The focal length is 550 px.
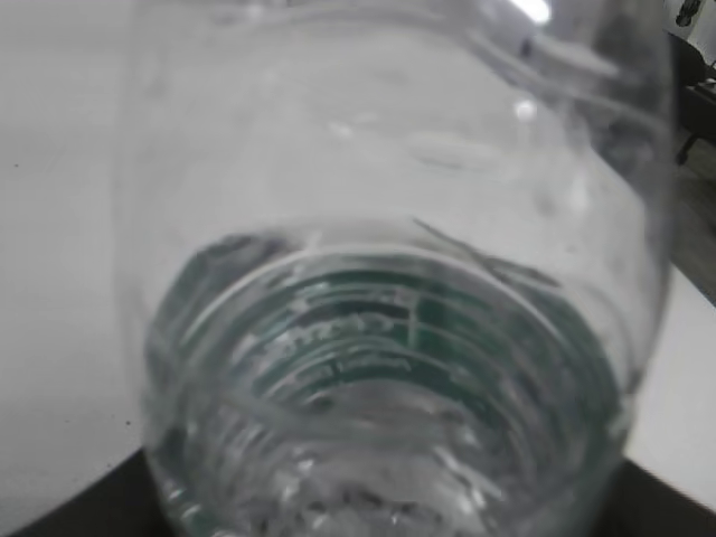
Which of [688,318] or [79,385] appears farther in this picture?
[688,318]

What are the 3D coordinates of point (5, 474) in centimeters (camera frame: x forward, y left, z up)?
(14.4, 9.3, -5.8)

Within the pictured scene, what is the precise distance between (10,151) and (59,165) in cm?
2.1

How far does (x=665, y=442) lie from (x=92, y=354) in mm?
197

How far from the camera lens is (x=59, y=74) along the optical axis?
0.956ft

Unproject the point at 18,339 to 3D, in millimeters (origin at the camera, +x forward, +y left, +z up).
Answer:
(173, 107, -27)

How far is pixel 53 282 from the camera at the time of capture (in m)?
0.19

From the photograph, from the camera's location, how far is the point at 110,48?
326 mm

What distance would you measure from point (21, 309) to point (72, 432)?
0.167ft

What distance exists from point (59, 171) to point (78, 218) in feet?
0.11

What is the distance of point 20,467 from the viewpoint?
0.15m

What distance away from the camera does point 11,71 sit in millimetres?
283

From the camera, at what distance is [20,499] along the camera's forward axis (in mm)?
140

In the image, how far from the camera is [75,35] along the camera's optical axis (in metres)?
0.33

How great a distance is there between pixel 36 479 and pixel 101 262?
0.266 ft

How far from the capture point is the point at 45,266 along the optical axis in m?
0.20

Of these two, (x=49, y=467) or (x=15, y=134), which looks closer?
(x=49, y=467)

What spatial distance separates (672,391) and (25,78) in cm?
33.1

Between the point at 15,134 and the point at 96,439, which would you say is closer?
the point at 96,439

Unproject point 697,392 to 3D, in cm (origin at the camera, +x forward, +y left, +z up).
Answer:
(21.5, -13.0, -5.4)

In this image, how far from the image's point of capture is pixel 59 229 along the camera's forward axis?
0.21 meters
